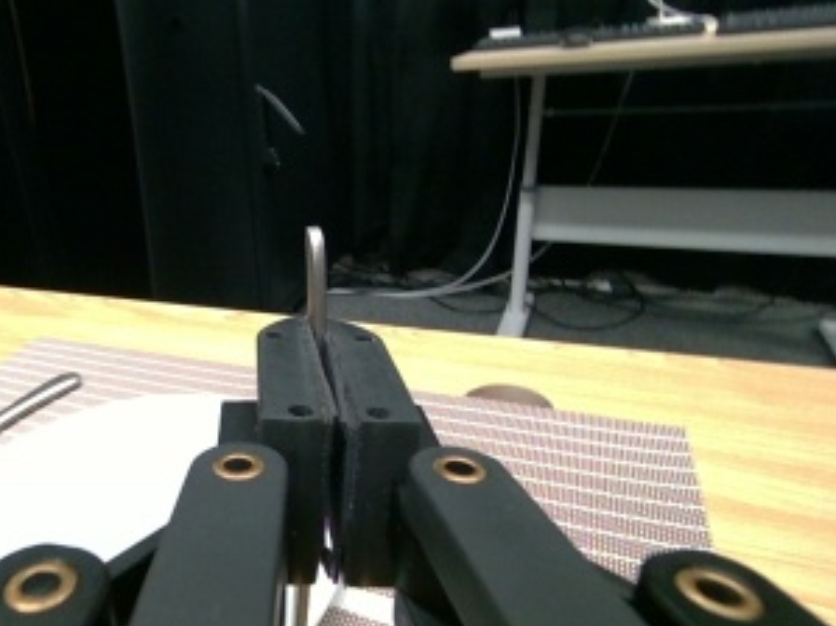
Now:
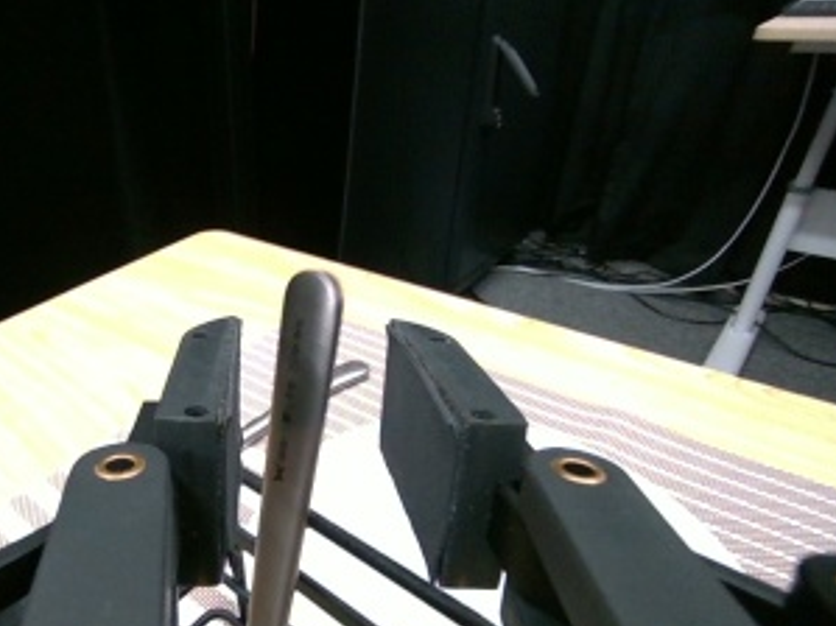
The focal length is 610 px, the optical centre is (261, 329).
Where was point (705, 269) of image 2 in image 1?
[482, 266]
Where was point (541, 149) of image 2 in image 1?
[329, 182]
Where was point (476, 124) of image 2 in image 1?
[258, 164]
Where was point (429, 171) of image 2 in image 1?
[226, 213]
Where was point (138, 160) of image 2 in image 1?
out of view
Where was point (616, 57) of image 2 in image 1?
[374, 96]
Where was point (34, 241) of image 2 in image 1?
out of view
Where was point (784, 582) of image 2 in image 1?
hidden
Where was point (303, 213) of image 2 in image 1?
[114, 269]
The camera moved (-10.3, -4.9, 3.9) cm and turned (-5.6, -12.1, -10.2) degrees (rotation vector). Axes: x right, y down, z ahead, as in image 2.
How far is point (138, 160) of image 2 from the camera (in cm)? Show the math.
Same point in image 1: out of view, so can't triangulate
Depth ≈ 137.5 cm
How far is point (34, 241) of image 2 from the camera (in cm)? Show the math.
Same point in image 1: out of view, so can't triangulate
Depth ≈ 124.8 cm
